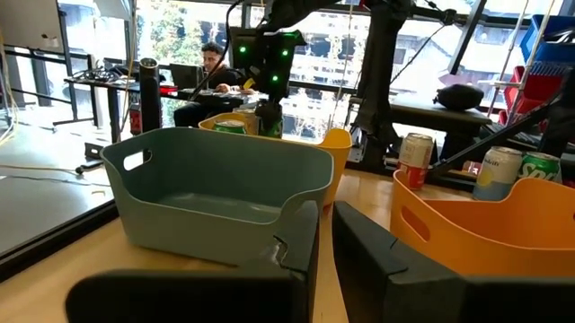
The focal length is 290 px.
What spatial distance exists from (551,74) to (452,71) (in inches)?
55.88

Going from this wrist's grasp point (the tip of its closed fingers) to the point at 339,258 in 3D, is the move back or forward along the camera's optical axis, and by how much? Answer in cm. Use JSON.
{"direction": "back", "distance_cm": 1.9}

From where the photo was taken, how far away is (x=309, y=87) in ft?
10.625

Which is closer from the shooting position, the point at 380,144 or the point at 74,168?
the point at 380,144

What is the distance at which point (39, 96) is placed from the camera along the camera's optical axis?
3789 millimetres

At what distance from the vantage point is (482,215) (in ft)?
1.399

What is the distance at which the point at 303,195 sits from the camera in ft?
0.931

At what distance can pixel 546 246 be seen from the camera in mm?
403

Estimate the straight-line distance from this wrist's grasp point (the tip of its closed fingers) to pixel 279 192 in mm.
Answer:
367

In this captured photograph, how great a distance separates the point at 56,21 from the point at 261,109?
4042mm

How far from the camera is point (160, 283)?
0.035m

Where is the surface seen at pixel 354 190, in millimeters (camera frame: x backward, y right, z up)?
(-626, 138, -56)

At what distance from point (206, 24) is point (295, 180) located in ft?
11.278

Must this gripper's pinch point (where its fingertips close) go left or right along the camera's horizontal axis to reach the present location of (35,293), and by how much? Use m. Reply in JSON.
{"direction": "left", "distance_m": 0.258}

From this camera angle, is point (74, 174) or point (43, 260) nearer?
point (43, 260)

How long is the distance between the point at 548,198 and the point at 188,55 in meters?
3.681

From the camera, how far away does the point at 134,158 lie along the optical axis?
42.3cm

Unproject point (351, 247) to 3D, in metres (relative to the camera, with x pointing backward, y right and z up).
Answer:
(-0.076, 0.016, -0.022)

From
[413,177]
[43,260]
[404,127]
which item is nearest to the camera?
[43,260]

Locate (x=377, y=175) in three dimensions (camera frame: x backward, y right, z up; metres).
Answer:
(-0.737, 0.222, -0.028)

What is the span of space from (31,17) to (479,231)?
465.8 centimetres

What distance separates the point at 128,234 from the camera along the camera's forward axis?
0.352 meters

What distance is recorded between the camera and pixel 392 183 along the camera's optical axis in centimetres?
69.2

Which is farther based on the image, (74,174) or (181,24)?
(181,24)

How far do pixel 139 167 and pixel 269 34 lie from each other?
33.4 centimetres

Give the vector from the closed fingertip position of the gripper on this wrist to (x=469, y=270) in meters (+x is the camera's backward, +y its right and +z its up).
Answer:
(-0.143, 0.147, -0.074)

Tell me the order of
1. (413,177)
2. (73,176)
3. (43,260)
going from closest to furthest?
1. (43,260)
2. (413,177)
3. (73,176)
